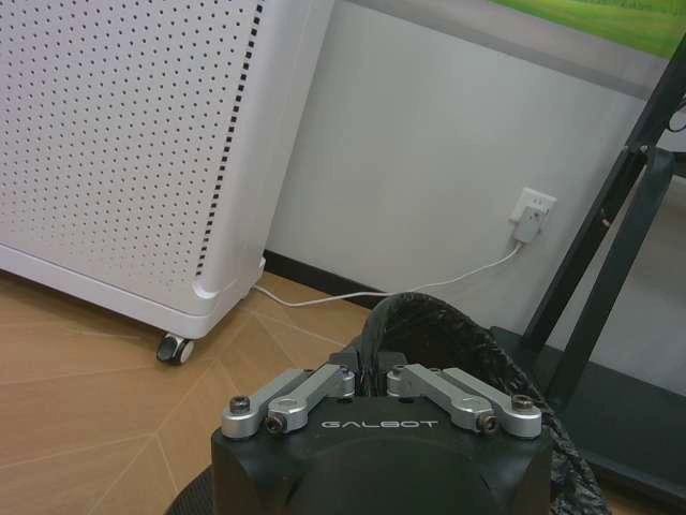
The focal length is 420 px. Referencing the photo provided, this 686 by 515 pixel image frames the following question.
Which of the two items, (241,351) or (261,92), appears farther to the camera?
(241,351)

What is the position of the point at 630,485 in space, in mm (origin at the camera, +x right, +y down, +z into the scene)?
(471, 364, 694)

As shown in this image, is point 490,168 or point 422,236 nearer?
point 490,168

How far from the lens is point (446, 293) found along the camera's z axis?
1116 millimetres

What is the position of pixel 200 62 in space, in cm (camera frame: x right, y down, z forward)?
(-18.9, -26.4, 54.7)

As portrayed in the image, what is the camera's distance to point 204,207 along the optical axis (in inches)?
23.89

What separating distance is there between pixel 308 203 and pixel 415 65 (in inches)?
16.28

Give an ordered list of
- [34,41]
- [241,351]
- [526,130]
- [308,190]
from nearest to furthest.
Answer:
[34,41]
[241,351]
[526,130]
[308,190]

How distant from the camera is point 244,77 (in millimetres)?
557

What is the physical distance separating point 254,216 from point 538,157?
678 millimetres

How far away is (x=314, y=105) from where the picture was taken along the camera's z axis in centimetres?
101.7

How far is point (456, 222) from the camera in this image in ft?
3.468

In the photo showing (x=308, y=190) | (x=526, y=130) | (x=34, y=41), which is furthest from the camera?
(x=308, y=190)

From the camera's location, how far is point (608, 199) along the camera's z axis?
2.841 feet

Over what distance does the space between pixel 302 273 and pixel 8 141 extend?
685mm

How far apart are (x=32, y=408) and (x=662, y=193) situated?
103.1cm

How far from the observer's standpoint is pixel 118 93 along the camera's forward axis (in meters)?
0.574

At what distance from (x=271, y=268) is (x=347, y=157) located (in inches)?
14.29

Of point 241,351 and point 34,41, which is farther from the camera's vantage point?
point 241,351

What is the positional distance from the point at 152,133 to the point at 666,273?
115.8cm

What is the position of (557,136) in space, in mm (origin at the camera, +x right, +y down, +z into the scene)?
(487, -294, 965)

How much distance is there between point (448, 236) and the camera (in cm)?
107.0

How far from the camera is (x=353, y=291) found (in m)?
1.140
